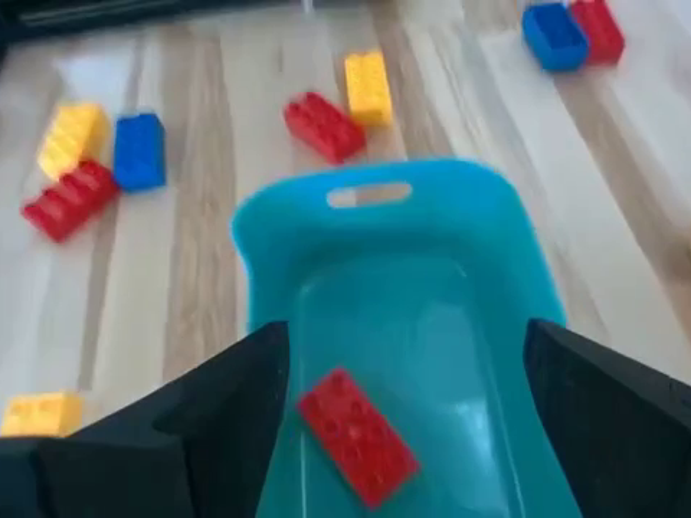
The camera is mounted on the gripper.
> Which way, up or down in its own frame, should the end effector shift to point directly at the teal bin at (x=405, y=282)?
Shift down.
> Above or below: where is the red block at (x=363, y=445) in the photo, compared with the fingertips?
In the photo, the red block at (x=363, y=445) is below the fingertips.
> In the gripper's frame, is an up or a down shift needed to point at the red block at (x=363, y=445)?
Go down.
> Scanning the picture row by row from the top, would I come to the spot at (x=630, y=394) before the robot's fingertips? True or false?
False.
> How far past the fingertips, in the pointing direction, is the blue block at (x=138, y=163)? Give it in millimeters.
250 mm in the pointing direction.
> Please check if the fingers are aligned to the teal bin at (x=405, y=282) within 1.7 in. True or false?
false
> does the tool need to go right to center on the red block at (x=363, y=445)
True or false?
false
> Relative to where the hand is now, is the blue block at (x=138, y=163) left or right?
Easy: left.
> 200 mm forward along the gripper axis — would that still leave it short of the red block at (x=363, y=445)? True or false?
false
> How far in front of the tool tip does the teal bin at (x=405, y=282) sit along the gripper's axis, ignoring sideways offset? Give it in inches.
6.8 in ahead.
